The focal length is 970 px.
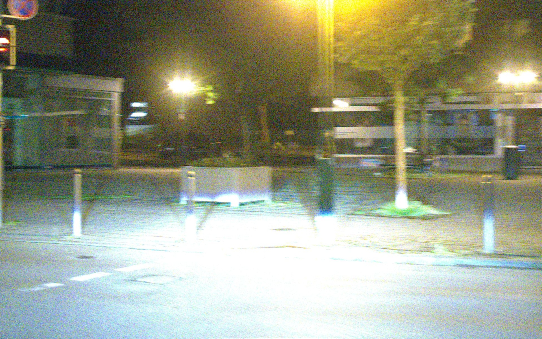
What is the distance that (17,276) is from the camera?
9.97m

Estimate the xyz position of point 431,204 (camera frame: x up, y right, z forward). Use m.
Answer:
(-0.75, 3.26, 19.37)

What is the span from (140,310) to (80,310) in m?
0.52

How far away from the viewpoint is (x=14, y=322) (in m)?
7.66

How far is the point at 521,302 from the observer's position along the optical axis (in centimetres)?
880

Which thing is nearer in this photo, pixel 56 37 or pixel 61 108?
pixel 56 37

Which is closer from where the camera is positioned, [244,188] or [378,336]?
[378,336]

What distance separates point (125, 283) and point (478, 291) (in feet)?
11.4

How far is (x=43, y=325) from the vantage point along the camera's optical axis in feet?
25.0

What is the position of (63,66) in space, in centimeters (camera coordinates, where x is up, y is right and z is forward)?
(328, -685, 3218)

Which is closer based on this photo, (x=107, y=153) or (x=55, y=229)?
(x=55, y=229)

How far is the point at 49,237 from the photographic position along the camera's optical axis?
43.0 feet

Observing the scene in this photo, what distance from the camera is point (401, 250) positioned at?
11.6m

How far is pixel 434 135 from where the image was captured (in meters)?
40.7

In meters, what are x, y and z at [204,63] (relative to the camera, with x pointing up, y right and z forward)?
(3.38, -2.15, 32.15)

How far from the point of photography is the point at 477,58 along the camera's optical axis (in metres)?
32.7

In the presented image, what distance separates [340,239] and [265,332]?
5.23 m

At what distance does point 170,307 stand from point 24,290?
1.69 metres

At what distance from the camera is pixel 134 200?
62.6 ft

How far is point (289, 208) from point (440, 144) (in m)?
24.2

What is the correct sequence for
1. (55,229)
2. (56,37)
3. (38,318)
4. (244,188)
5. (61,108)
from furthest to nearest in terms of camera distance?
(61,108) → (56,37) → (244,188) → (55,229) → (38,318)

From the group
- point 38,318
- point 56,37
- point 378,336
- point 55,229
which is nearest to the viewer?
point 378,336

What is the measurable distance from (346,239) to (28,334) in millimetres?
6037
